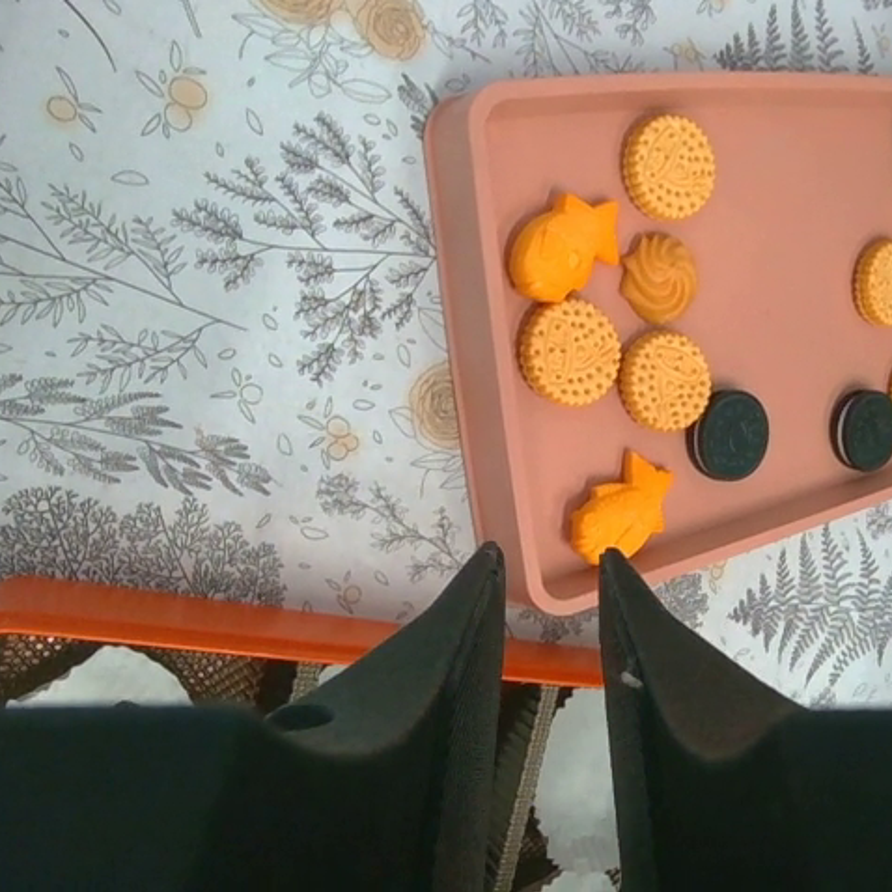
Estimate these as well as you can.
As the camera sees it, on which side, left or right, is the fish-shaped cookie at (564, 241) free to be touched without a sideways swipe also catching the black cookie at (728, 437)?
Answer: left
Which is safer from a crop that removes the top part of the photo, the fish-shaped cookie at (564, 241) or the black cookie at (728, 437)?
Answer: the black cookie
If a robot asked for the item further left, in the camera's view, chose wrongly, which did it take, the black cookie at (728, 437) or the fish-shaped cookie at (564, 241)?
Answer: the black cookie
